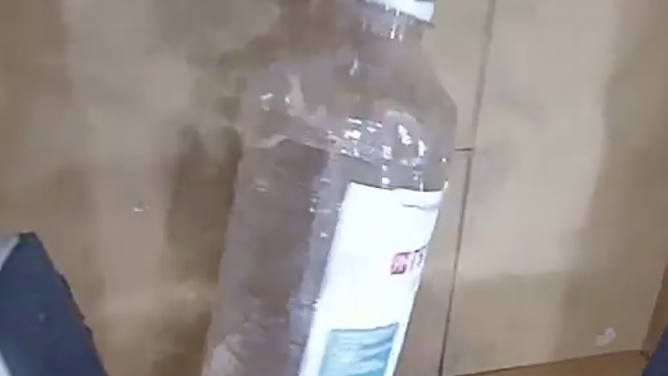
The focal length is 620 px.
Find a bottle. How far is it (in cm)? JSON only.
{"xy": [341, 137], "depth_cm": 16.2}
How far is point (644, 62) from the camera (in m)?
0.244
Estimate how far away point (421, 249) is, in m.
0.185
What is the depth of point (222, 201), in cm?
22.6
